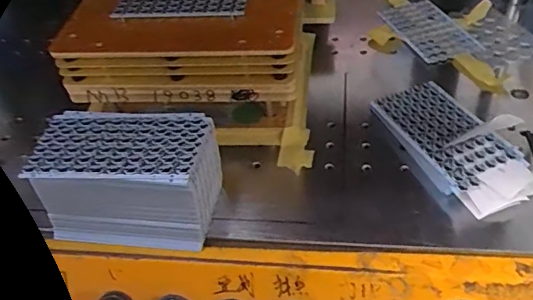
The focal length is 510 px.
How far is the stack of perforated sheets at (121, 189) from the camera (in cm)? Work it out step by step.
Opposite edges: (19, 177), (222, 177)
Real span ≈ 14.9 cm
Apparent span = 222 − 19 = 203 px
Distance = focal length × real span ÷ apparent span = 510 × 14.9 ÷ 203 = 37.4 cm
